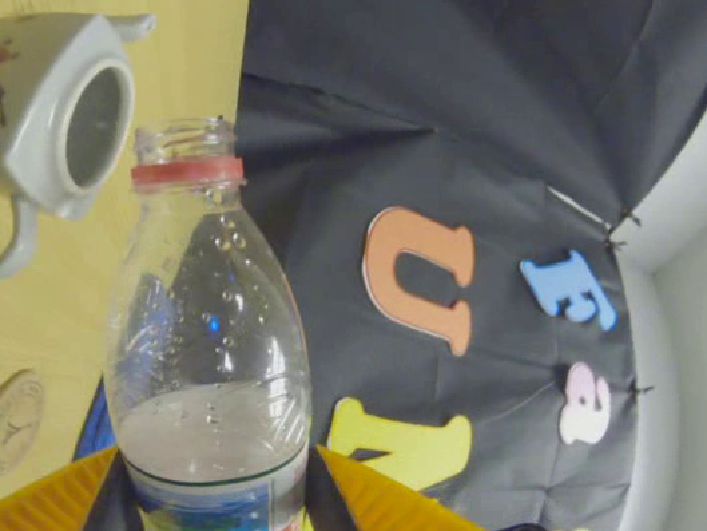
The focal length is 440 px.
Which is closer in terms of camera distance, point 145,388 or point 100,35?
point 145,388

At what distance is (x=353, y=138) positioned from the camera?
1110 millimetres

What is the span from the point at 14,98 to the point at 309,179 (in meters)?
0.839

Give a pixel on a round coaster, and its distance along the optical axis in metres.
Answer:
[8, 424], 0.273 metres

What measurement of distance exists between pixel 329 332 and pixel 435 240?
39.9 centimetres

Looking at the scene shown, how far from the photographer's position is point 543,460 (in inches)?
34.14

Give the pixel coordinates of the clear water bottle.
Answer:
(210, 376)

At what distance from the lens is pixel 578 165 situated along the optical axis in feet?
4.446

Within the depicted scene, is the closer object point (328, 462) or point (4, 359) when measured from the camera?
point (328, 462)

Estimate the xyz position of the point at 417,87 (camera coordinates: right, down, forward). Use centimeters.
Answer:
(21.0, -55.2, 111.1)

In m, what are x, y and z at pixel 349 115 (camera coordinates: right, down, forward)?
(0.009, -0.468, 1.140)

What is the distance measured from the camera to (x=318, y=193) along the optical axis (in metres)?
0.920

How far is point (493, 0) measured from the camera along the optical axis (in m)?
0.817

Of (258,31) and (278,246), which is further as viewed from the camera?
(258,31)

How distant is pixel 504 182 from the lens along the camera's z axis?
1.299 meters

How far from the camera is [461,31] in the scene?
3.156ft

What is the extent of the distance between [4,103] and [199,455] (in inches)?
5.93

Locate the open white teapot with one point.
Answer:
(11,119)

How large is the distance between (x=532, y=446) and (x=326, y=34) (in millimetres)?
1232

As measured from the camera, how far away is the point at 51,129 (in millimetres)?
123
